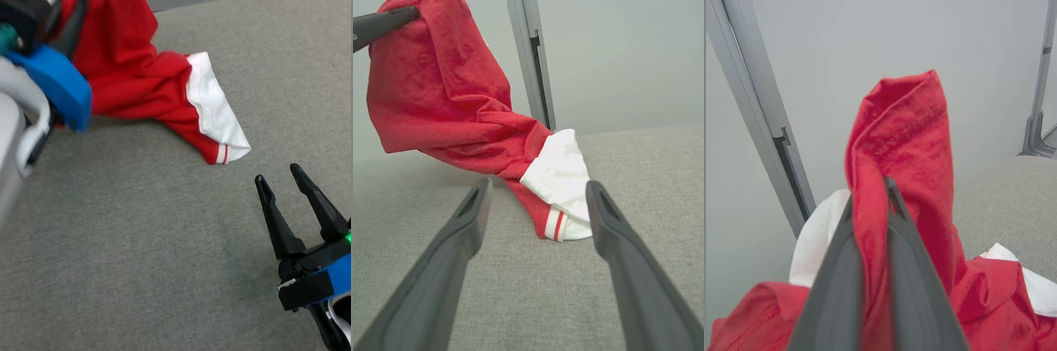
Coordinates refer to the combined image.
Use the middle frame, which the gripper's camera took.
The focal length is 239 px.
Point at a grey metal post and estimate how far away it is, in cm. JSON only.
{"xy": [530, 58], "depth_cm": 59.6}
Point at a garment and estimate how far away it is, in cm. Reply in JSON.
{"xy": [440, 98], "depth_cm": 25.4}
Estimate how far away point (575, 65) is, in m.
0.581
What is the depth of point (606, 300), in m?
0.167
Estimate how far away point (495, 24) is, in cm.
55.5
